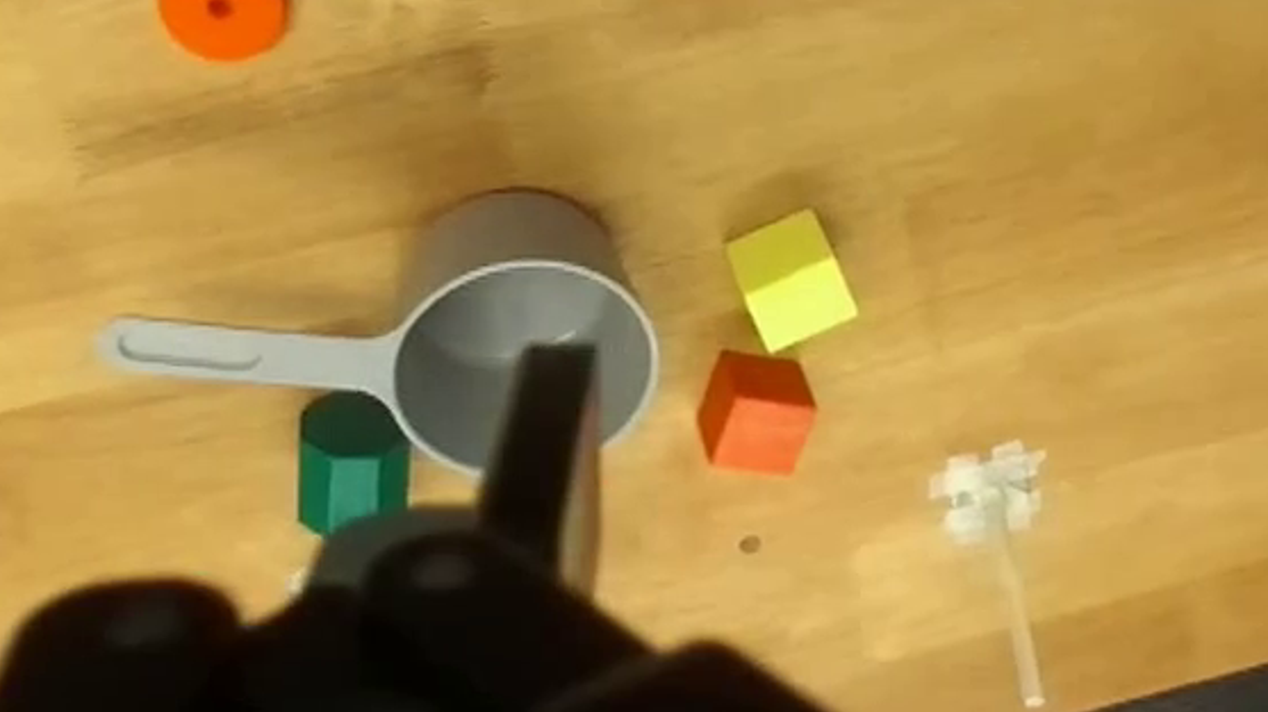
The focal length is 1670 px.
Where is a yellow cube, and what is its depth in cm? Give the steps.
Pixel: (786, 271)
Edge pixels: (768, 226), (814, 335)
Span in the image = sqrt((814 - 768)^2 + (335 - 226)^2) = 118 px
Physical span ≈ 4.1 cm
Distance = focal length * physical span / span in the image = 1670 * 4.1 / 118 = 58.0 cm
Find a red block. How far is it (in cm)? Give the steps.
Pixel: (756, 403)
Edge pixels: (748, 472), (764, 357)
Span in the image = sqrt((764 - 748)^2 + (472 - 357)^2) = 116 px
Physical span ≈ 4.2 cm
Distance = focal length * physical span / span in the image = 1670 * 4.2 / 116 = 60.5 cm
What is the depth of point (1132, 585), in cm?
72.2
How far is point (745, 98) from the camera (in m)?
0.56
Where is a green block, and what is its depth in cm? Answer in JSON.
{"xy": [351, 449], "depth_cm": 56.1}
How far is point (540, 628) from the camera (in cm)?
10.9
